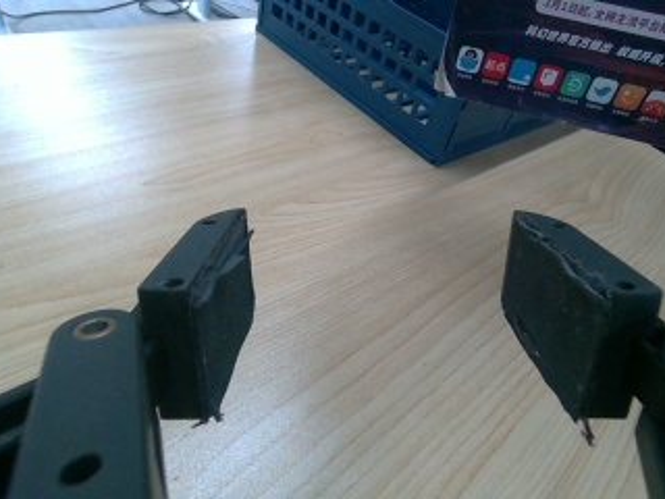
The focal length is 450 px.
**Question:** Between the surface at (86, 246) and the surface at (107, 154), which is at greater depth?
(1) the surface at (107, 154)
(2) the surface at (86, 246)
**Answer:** (1)

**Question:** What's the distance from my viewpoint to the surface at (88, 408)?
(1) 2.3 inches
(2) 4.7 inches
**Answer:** (1)

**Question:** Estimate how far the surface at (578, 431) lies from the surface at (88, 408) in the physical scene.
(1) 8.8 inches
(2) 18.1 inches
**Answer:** (1)

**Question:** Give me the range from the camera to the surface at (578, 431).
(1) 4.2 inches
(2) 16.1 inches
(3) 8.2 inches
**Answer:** (3)

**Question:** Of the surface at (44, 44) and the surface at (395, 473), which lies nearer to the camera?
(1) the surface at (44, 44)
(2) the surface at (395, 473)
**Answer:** (2)

